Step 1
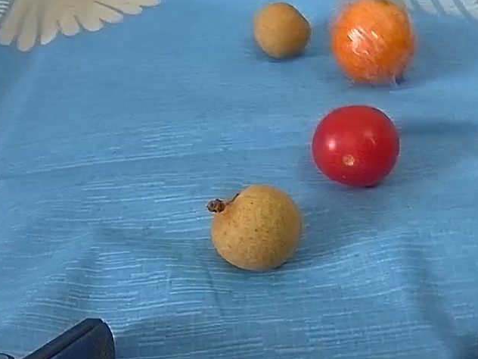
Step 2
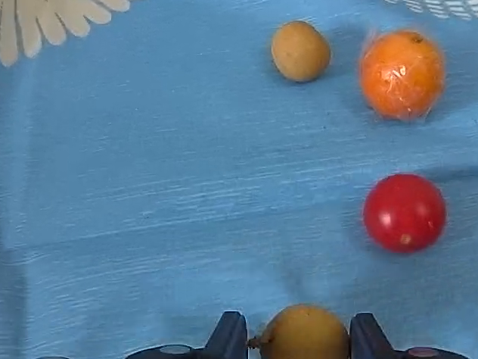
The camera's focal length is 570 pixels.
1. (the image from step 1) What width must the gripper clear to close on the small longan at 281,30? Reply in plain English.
Best guess: 2.9 centimeters.
